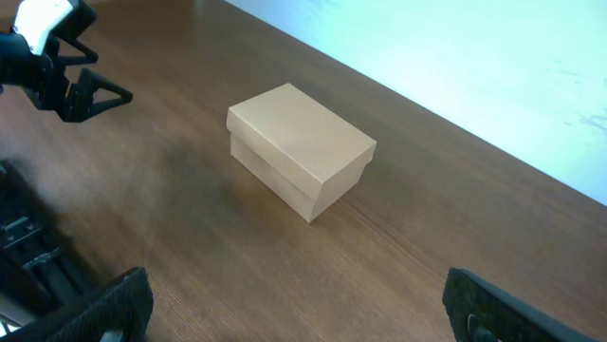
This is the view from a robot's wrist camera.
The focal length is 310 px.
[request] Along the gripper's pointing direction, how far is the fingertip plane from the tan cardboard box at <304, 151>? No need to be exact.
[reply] 34 centimeters
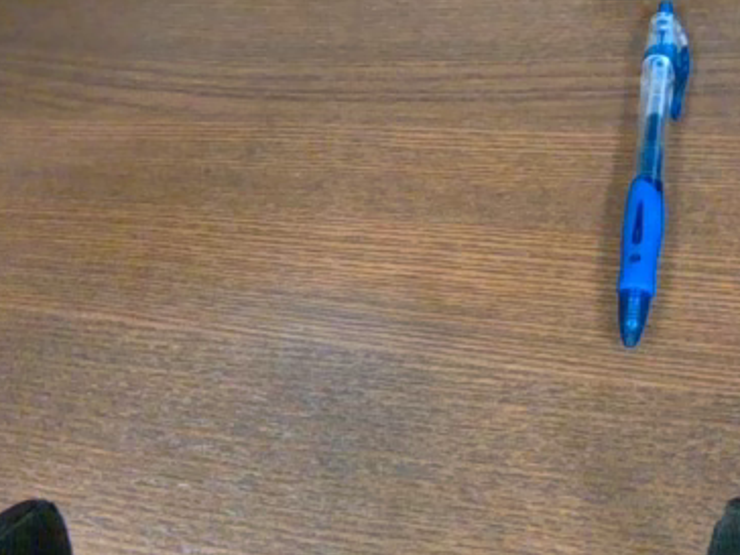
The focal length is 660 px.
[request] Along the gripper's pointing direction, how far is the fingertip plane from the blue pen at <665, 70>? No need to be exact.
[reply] 17 centimeters
